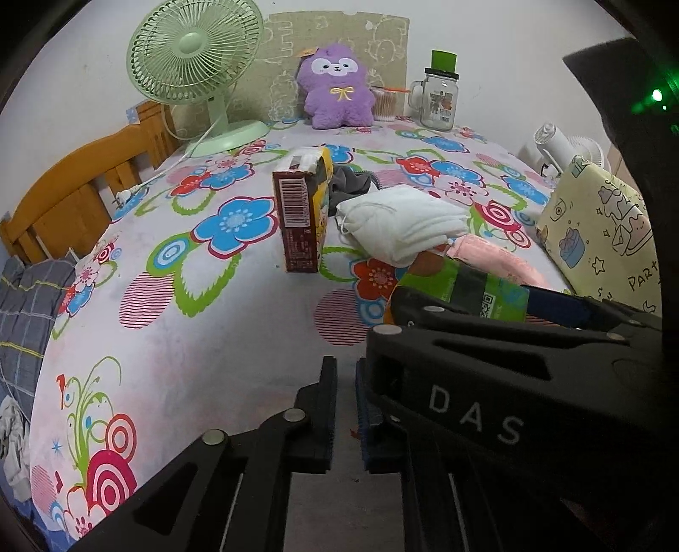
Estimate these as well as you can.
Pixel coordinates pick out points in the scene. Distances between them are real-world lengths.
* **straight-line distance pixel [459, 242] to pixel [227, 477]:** 20.6 centimeters.
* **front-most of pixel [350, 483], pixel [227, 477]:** Pixel [227, 477].
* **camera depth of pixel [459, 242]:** 19.0 centimeters.
